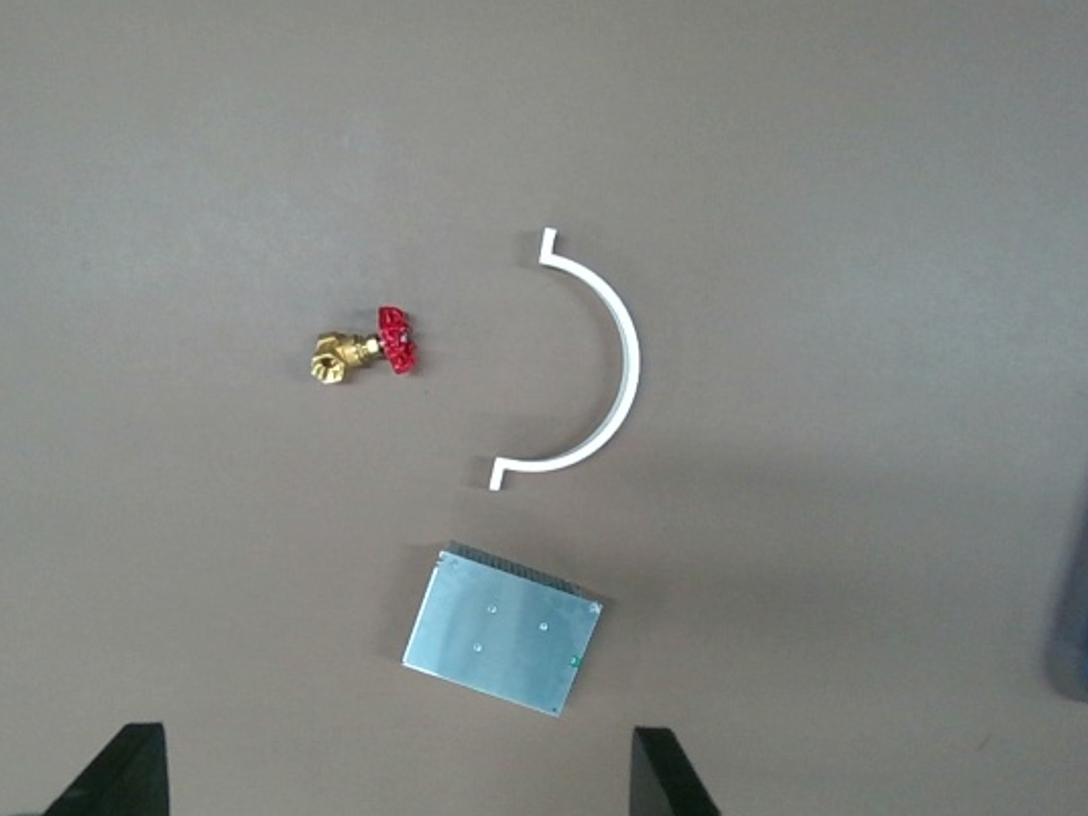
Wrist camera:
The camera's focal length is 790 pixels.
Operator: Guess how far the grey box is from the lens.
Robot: About 23.8 inches
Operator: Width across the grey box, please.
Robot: About 5.0 inches
